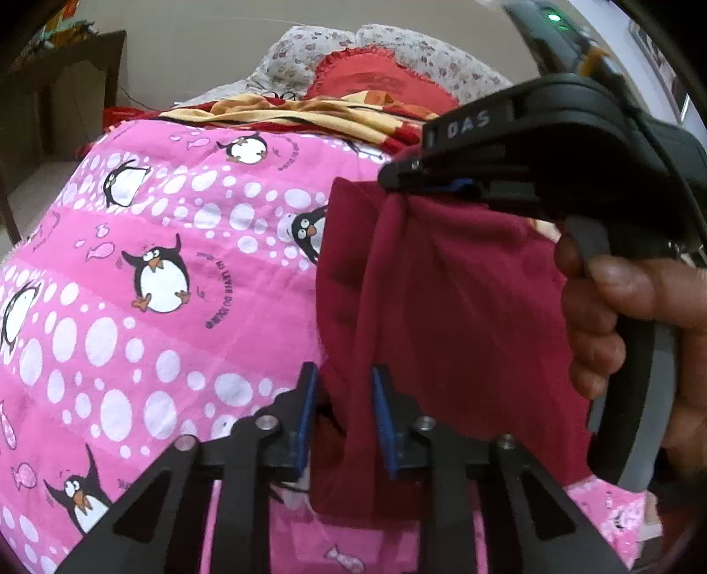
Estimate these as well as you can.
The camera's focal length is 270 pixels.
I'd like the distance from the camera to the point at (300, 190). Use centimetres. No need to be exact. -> About 18 cm
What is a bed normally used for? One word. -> Sleeping
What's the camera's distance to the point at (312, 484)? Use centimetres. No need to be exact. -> About 11 cm
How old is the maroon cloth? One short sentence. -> I can't tell its age from the photo.
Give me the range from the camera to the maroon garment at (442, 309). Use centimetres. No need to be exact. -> About 16 cm
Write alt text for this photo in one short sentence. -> A hand-held gripper holds up a maroon cloth over a pink penguin-print bedsheet.
